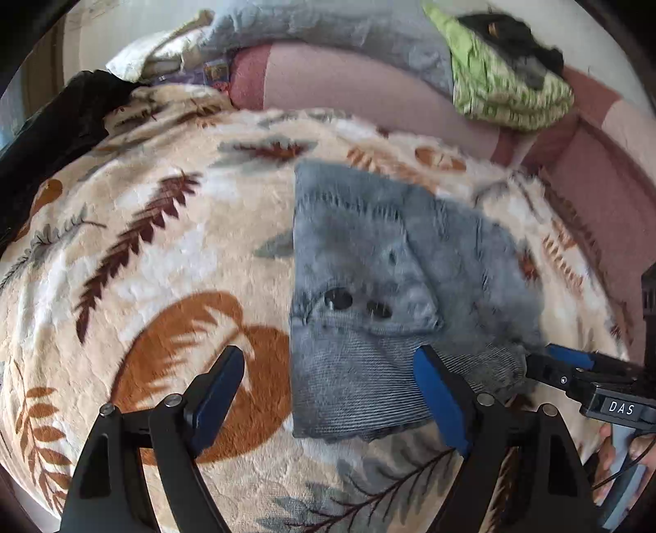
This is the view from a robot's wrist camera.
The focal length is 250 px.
What is the true 3D distance from the grey-blue denim pants seen at (385, 295) to point (118, 352) in mm? Answer in JSON. Answer: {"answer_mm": 184}
How do point (328, 152) and point (216, 452) compare, which is closer to the camera? Answer in JSON. Answer: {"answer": "point (216, 452)"}
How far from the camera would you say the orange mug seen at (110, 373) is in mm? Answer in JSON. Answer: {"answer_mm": null}
What is the Euclidean distance between point (194, 406) and point (183, 385) in mm? Answer in JSON. Answer: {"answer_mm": 81}
please estimate depth for the leaf-print blanket seen at (172, 263)
Measure in mm. Answer in JSON. Answer: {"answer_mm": 180}
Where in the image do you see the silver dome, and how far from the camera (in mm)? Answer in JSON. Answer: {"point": null, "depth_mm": null}
